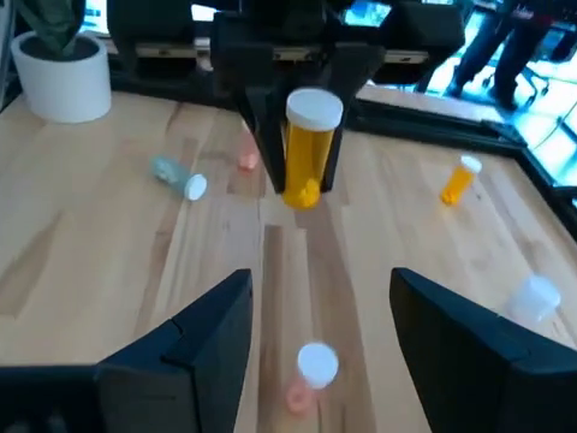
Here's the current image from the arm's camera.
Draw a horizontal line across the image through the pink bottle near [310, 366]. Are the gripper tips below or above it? Above.
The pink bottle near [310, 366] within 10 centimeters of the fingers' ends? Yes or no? No.
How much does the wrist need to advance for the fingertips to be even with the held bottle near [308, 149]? 3.6 inches.
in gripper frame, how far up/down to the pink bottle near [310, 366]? 4.5 inches down.
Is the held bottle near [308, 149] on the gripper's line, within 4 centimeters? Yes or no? Yes.
